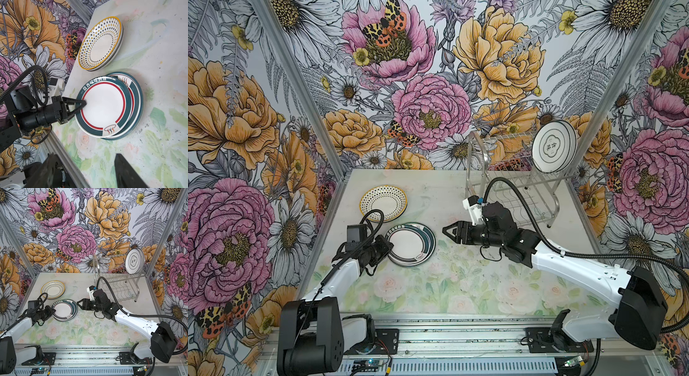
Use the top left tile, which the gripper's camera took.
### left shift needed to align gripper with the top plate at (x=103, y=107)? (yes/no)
no

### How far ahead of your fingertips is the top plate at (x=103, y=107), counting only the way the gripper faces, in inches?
9.0

